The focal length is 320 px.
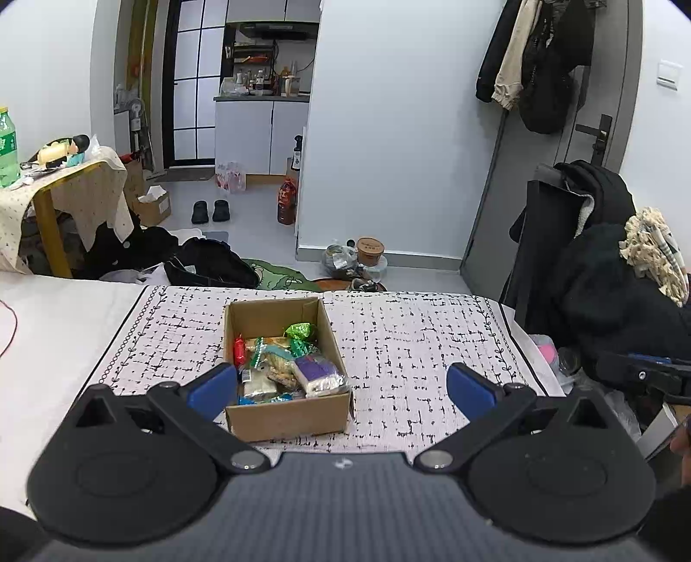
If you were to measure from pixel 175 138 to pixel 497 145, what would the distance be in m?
2.898

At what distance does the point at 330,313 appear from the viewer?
0.624 metres

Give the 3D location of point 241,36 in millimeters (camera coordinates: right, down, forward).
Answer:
(-911, -2265, 2126)

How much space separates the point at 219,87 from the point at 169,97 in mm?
547

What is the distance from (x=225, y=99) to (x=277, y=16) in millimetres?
823

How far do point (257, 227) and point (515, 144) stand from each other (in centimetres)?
151.2

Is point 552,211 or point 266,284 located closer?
point 552,211

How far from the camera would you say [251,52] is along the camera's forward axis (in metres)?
2.220

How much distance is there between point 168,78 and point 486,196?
2982 mm

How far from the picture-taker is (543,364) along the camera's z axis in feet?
1.636

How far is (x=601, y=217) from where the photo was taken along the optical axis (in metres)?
0.521

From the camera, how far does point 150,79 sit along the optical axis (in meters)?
2.213

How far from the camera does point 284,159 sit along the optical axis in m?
2.471

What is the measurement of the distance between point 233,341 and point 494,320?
20.53 inches

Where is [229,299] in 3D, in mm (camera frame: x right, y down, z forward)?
(-228, 22, 623)

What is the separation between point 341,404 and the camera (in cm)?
37.0

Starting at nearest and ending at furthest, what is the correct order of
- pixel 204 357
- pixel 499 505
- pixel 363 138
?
pixel 499 505, pixel 204 357, pixel 363 138

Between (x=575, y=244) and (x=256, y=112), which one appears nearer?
(x=575, y=244)

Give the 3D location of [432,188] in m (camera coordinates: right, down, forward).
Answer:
(0.446, -0.490, 1.489)

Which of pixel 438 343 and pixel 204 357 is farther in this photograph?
pixel 438 343

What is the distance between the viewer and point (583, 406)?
0.071 m

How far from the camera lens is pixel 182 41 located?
2086mm

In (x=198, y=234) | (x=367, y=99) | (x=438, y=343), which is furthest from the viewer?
(x=198, y=234)
